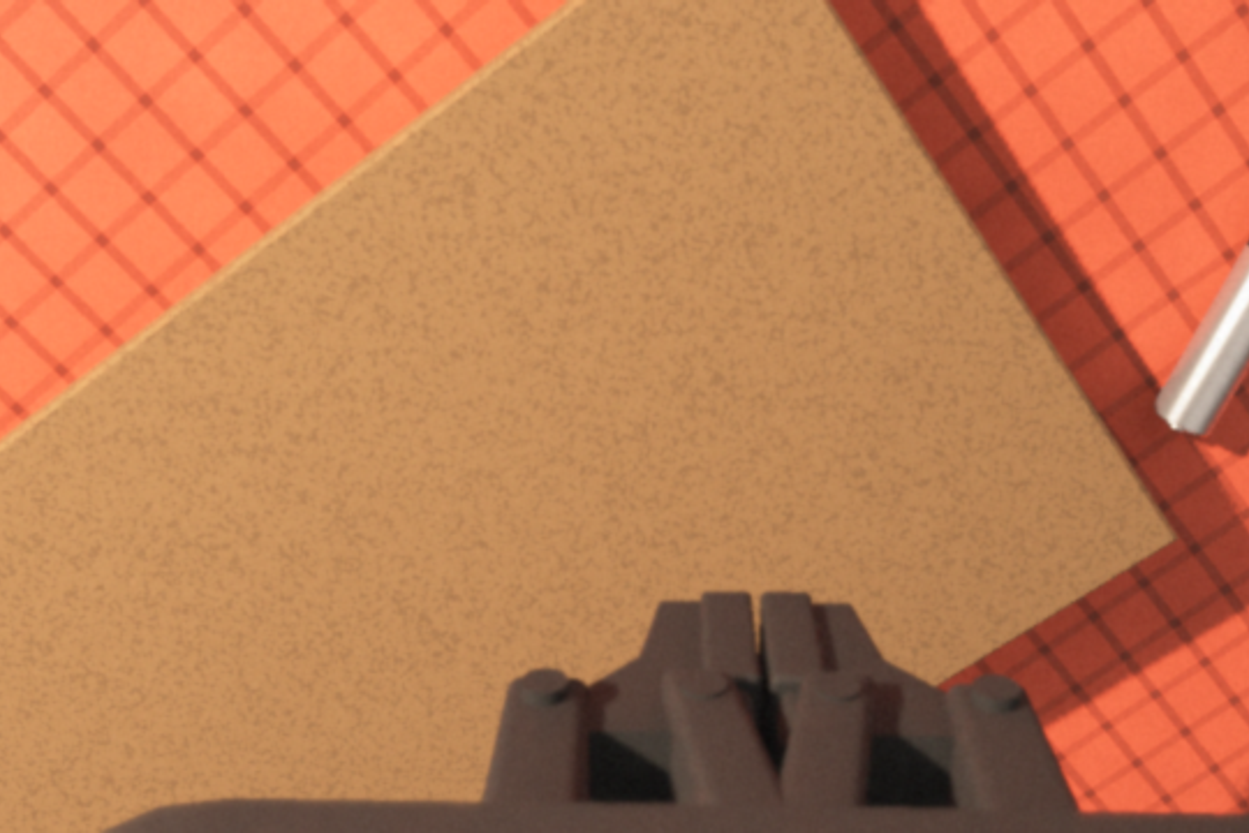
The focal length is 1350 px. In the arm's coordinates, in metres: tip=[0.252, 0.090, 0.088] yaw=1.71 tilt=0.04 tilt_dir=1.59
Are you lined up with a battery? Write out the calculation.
Battery: at (1247, 306)
Spot straight below the gripper: (715, 464)
Offset right in the picture ≈ 0.088 m
Offset up in the picture ≈ 0.021 m
Picture right, in the arm's axes = (cos(yaw), sin(yaw)) = (cos(1.71), sin(1.71)) = (-0.139, 0.990)
Picture up, in the arm's axes = (-sin(yaw), cos(yaw)) = (-0.990, -0.139)
Move = offset right × picture right + offset up × picture up = 0.088 × (-0.139, 0.990) + 0.021 × (-0.990, -0.139) = (-0.033, 0.084) m
New position = tip + move = (0.252, 0.090) + (-0.033, 0.084) = (0.219, 0.174) m
Length of the move = √((-0.033)² + 0.084²) = 0.090 m
Lined up (within 0.02 m)? 0.090 ≥ 0.02, so no
